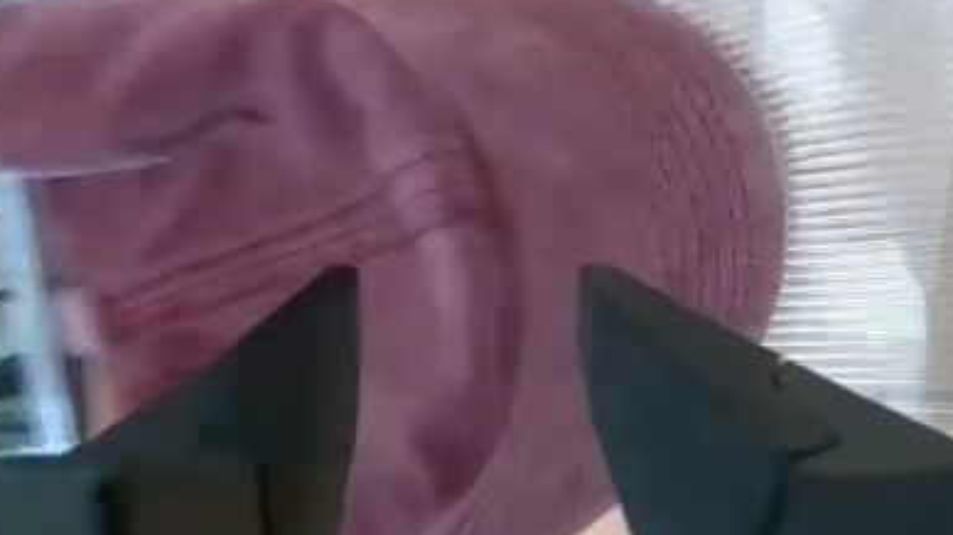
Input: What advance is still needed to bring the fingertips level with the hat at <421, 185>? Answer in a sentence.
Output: Looking down the gripper's axis, the fingertips are behind the hat at <421, 185> by 7 mm.
